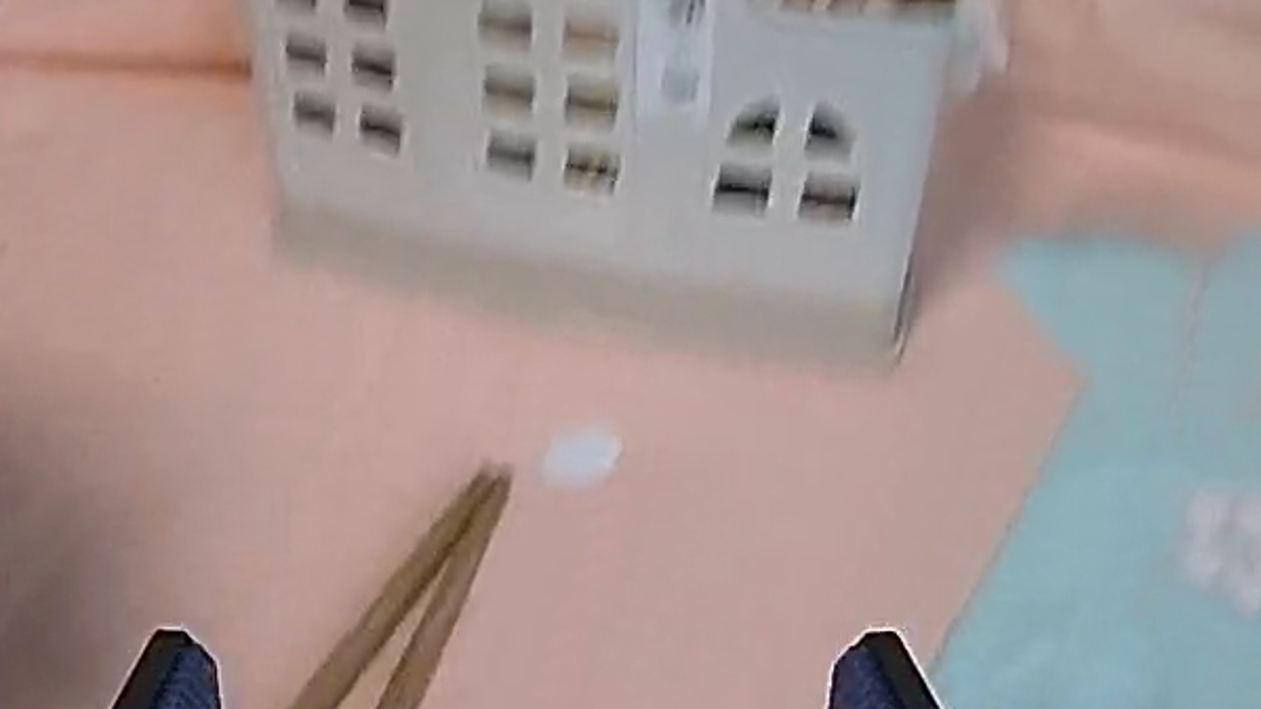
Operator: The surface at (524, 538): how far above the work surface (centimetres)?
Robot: 0.0 centimetres.
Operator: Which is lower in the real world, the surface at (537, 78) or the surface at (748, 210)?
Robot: The surface at (748, 210).
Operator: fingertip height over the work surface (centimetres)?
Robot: 12.3 centimetres.
